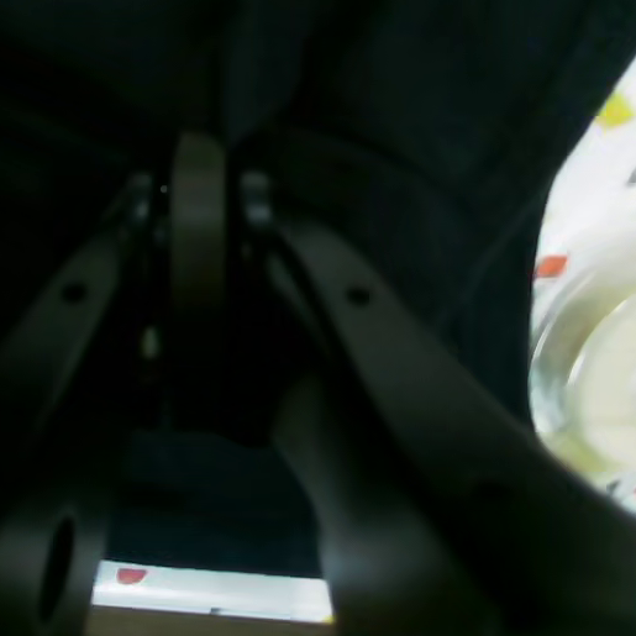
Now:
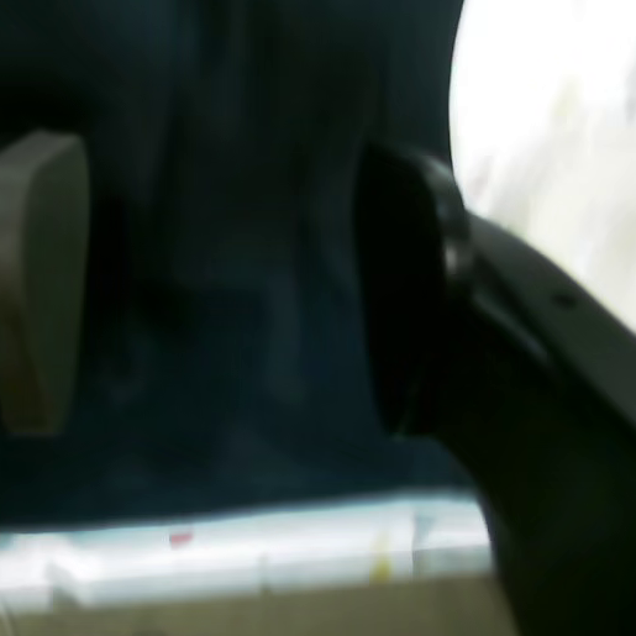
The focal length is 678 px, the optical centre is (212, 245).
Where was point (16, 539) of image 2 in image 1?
out of view
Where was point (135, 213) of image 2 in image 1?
hidden
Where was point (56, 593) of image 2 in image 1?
out of view
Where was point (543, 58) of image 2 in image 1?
out of view
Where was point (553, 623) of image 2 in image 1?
on the gripper
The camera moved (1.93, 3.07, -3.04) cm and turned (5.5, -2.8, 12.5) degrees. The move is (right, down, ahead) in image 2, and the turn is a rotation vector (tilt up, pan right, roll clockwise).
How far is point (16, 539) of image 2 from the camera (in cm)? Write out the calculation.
Same point in image 1: out of view, so can't triangulate
Depth ~ 21.4 cm
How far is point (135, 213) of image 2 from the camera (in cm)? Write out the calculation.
Same point in image 1: hidden, so can't triangulate
Depth ~ 20.1 cm
